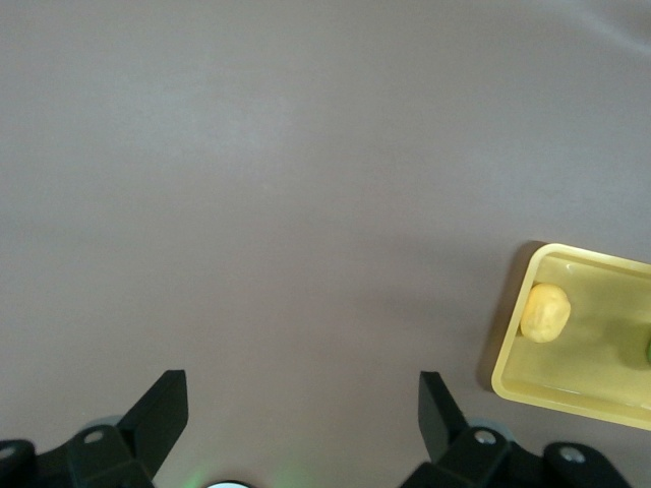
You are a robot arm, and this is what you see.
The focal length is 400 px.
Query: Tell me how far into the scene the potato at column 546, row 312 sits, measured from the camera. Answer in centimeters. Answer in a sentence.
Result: The distance between the lens and the potato at column 546, row 312 is 59 centimeters.
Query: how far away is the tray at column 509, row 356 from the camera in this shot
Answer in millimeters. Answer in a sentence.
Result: From the viewpoint of this photo, the tray at column 509, row 356 is 642 millimeters away.
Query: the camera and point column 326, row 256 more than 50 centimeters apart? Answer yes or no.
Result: Yes.
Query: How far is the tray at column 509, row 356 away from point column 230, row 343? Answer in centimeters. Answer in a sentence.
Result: The straight-line distance between the tray at column 509, row 356 and point column 230, row 343 is 46 centimeters.
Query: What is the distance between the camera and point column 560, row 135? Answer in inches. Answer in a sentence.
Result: In camera coordinates, point column 560, row 135 has a depth of 23 inches.
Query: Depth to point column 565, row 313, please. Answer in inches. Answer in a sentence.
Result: The distance between the lens and point column 565, row 313 is 23 inches.
